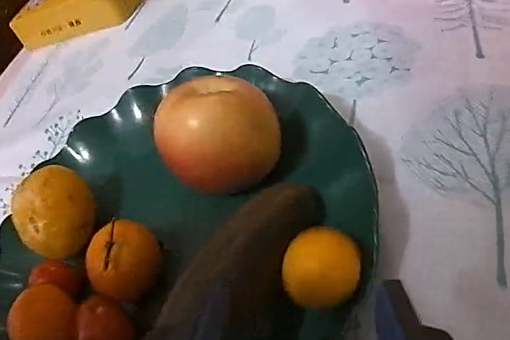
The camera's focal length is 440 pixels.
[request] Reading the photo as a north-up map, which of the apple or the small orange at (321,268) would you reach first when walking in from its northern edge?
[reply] the apple
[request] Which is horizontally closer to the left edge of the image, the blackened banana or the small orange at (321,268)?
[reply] the blackened banana
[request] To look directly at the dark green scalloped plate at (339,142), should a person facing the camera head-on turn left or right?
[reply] left
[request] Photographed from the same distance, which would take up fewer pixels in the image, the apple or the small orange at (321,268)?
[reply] the small orange
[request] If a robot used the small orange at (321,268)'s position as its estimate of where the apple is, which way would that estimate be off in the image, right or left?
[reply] right
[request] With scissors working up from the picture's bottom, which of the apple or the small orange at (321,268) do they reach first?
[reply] the small orange
